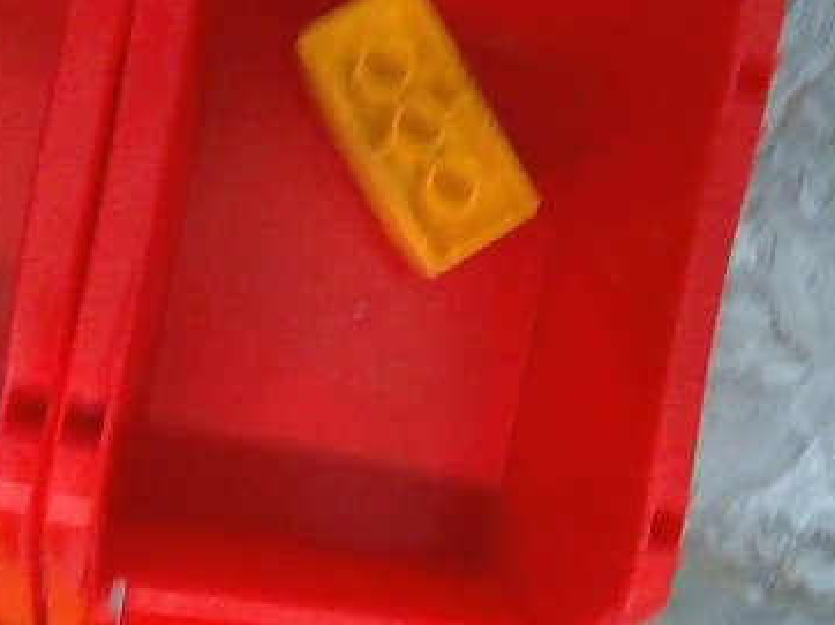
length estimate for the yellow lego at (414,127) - 64 mm
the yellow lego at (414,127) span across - 35 mm
